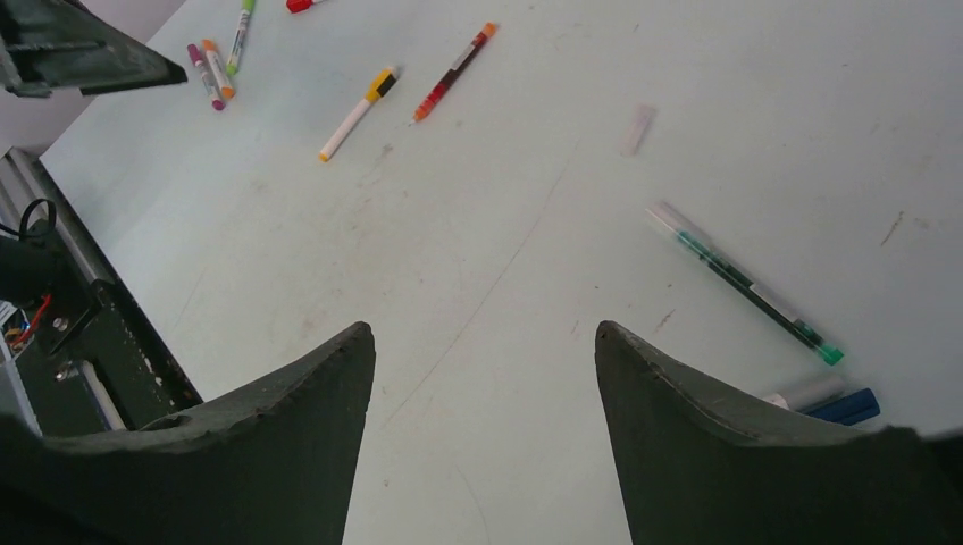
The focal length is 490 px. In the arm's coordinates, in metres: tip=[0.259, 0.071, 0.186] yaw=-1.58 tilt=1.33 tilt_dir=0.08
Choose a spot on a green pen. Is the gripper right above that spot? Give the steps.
Green pen: at (687, 233)
Spot straight below the gripper: (581, 416)
Gap right in the image: about 0.080 m
Gap up in the image: about 0.112 m
Image right, in the arm's axes = (cos(yaw), sin(yaw)) = (cos(-1.58), sin(-1.58)) = (-0.009, -1.000)
Image up, in the arm's axes = (-sin(yaw), cos(yaw)) = (1.000, -0.009)
Move = gap right * image right + gap up * image up = 0.080 * (-0.009, -1.000) + 0.112 * (1.000, -0.009) = (0.111, -0.081) m
Goal = tip + move = (0.259, 0.071) + (0.111, -0.081) = (0.370, -0.010) m
Distance to move = sqrt(0.111^2 + (-0.081)^2) = 0.137 m
Lined up (within 0.02 m)? 0.137 >= 0.02, so no
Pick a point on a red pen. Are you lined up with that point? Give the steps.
Red pen: at (490, 28)
Spot straight below the gripper: (581, 416)
Gap right in the image: about -0.052 m
Gap up in the image: about 0.350 m
Image right, in the arm's axes = (cos(yaw), sin(yaw)) = (cos(-1.58), sin(-1.58)) = (-0.009, -1.000)
Image up, in the arm's axes = (-sin(yaw), cos(yaw)) = (1.000, -0.009)
Move = gap right * image right + gap up * image up = -0.052 * (-0.009, -1.000) + 0.350 * (1.000, -0.009) = (0.350, 0.049) m
Goal = tip + move = (0.259, 0.071) + (0.350, 0.049) = (0.609, 0.120) m
Distance to move = sqrt(0.350^2 + 0.049^2) = 0.353 m
Lined up (within 0.02 m)? 0.353 >= 0.02, so no
